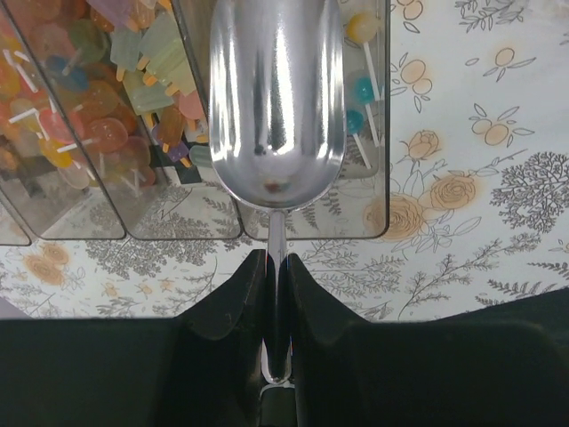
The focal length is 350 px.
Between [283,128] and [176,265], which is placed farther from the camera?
[176,265]

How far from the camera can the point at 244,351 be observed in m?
0.07

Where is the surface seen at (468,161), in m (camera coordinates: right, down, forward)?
(0.115, -0.033, 0.208)

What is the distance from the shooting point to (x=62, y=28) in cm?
18.9

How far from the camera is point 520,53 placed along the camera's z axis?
17.1 centimetres

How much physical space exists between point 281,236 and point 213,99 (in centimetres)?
5.9

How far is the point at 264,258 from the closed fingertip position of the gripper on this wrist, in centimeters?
1.6

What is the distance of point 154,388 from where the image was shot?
32mm

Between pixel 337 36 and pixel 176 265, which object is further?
pixel 176 265

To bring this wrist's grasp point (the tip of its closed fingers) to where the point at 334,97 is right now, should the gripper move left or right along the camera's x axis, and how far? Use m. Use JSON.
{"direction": "right", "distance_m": 0.023}

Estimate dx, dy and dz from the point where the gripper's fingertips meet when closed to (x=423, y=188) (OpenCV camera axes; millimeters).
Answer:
(96, -36, 75)

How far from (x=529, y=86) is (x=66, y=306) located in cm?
48.3

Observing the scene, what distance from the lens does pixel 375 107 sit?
199 mm

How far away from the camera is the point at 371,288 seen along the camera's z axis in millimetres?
290

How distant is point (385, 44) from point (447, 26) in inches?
1.17

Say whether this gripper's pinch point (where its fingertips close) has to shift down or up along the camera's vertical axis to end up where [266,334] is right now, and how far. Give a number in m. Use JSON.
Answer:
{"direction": "down", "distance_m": 0.024}

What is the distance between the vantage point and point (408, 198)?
23.2 cm

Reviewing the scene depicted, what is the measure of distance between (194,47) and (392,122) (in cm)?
11.9

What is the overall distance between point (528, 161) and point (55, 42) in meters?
0.28

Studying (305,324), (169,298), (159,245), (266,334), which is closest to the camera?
(305,324)

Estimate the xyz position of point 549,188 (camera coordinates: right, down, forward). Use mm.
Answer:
(164, -17, 208)

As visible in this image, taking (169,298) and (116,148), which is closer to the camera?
(116,148)

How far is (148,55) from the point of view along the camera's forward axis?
0.20 metres

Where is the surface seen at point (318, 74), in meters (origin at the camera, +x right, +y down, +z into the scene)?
(0.015, -0.052, 0.128)

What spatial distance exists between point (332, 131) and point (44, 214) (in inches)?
8.91

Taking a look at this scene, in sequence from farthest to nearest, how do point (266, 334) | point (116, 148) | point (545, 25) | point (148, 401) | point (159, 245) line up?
point (159, 245)
point (116, 148)
point (545, 25)
point (266, 334)
point (148, 401)

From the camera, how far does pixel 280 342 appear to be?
123 millimetres
